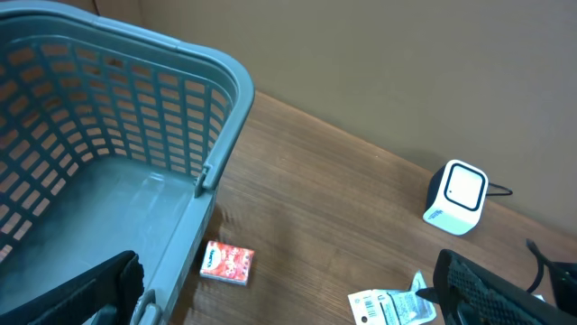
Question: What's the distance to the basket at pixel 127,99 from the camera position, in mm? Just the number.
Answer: 392

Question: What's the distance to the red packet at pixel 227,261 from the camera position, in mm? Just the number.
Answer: 448

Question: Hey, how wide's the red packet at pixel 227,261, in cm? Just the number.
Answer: 7.0

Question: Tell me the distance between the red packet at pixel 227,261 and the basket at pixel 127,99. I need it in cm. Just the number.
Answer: 27.2

